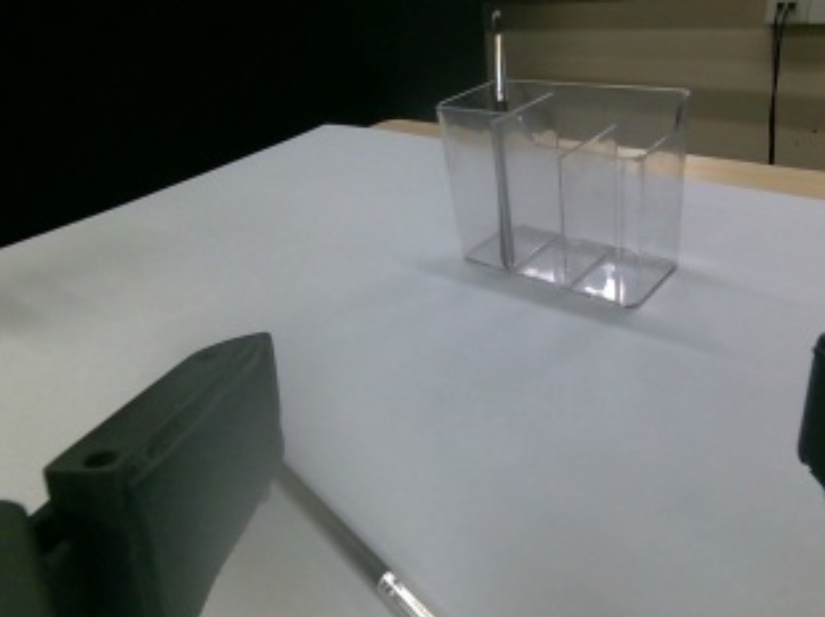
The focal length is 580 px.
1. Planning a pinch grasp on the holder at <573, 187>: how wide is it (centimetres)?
13.2
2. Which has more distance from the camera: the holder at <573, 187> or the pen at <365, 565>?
holder
